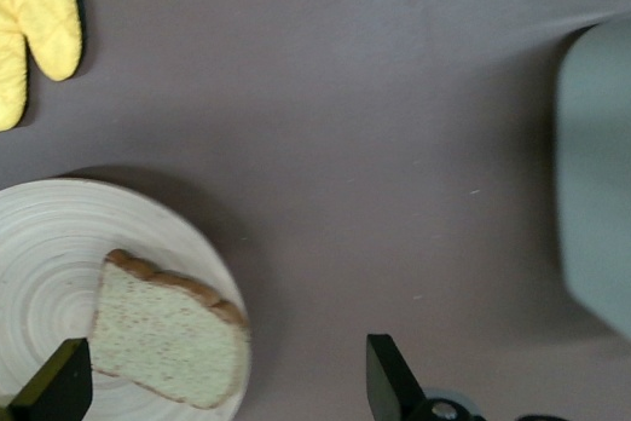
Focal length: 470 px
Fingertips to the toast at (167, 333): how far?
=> Distance from the fingertips to the toast at (167, 333): 260 mm.
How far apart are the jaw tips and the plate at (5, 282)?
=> The gap from the gripper tips to the plate at (5, 282) is around 343 mm.
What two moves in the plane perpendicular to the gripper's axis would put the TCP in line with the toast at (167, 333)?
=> The sideways and vertical offset from the gripper's axis to the toast at (167, 333) is 67 mm to the left and 105 mm down.
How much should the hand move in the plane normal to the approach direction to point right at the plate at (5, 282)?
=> To center the plate at (5, 282) on the tool axis, the gripper moves 219 mm to the left and 69 mm down.
